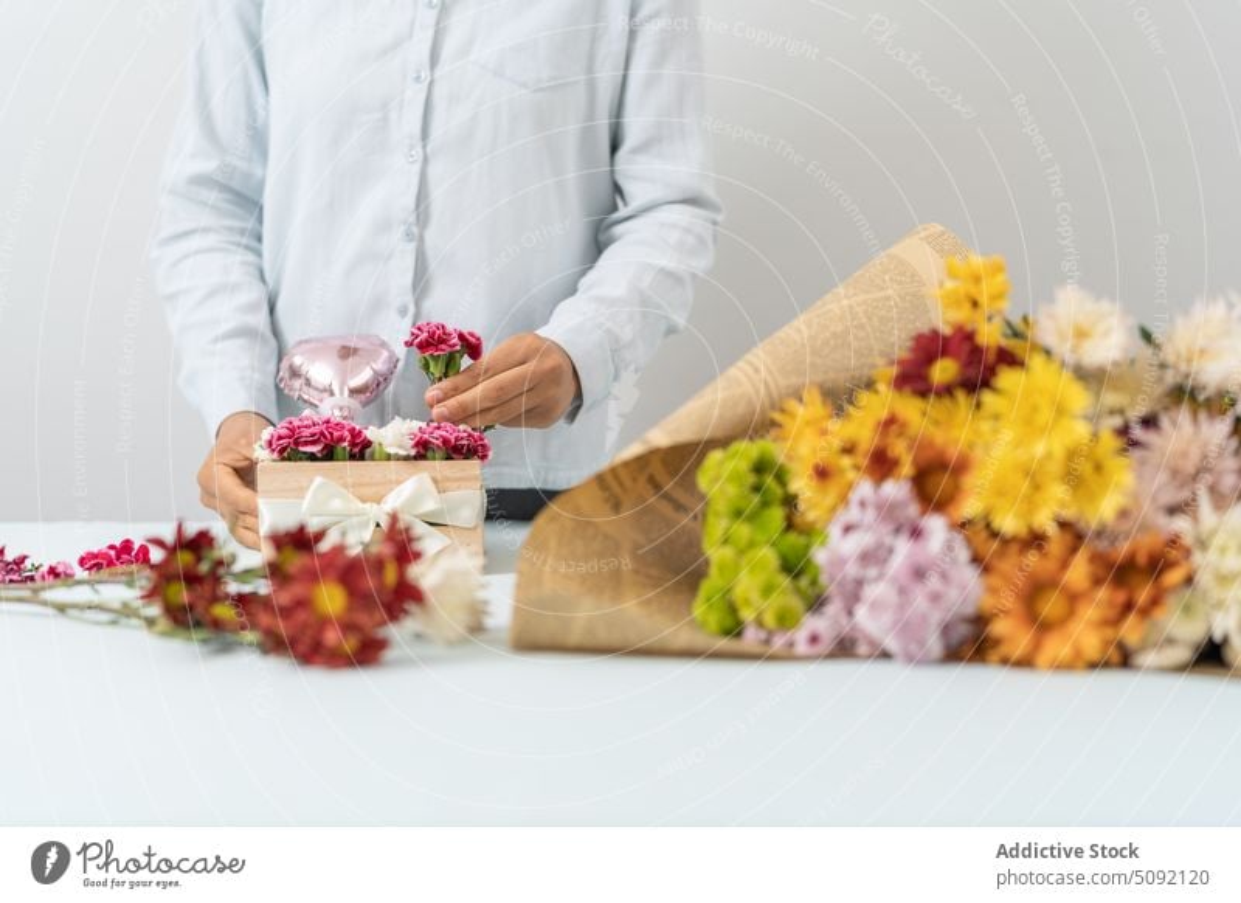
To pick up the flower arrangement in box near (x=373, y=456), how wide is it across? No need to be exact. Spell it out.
twenty-one centimetres
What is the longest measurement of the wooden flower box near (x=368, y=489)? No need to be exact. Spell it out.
twenty-one centimetres
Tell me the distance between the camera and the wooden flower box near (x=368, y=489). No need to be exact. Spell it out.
one hundred ninety centimetres
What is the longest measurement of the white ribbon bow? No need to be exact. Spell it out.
twenty centimetres
